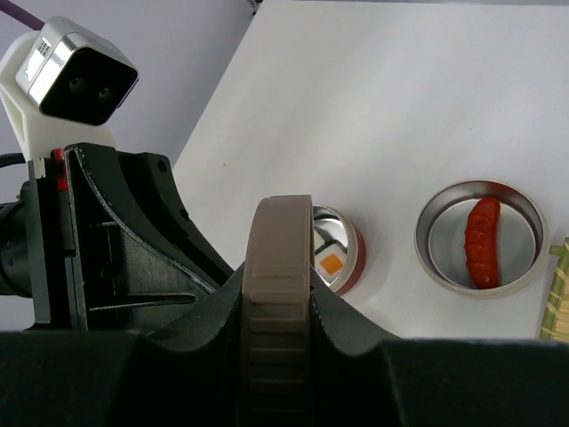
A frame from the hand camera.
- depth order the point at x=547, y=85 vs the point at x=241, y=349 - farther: the point at x=547, y=85
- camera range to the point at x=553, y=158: 35.4 centimetres
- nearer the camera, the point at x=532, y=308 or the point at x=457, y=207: the point at x=532, y=308
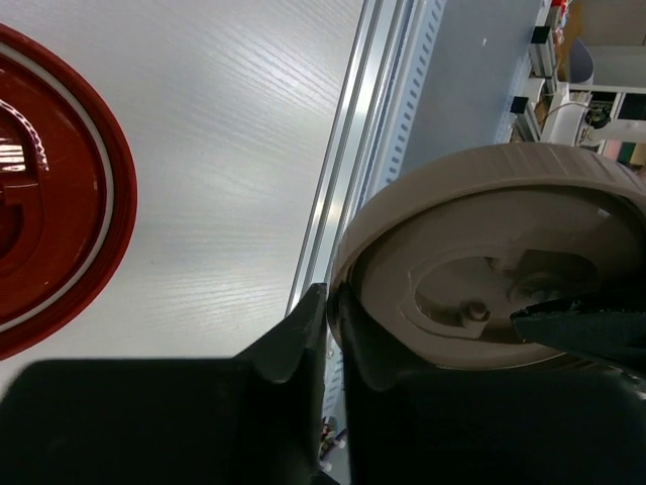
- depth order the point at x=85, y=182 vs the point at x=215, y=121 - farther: the point at x=215, y=121
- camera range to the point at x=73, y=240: 16.2 centimetres
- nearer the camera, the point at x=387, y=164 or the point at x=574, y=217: the point at x=574, y=217
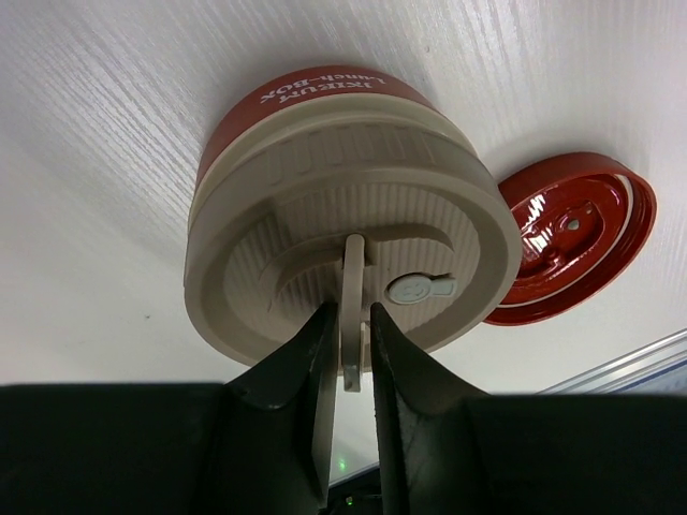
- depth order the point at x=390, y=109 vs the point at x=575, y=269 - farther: the point at x=575, y=269
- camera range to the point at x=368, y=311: 14.4 centimetres
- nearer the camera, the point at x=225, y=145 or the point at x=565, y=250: the point at x=225, y=145
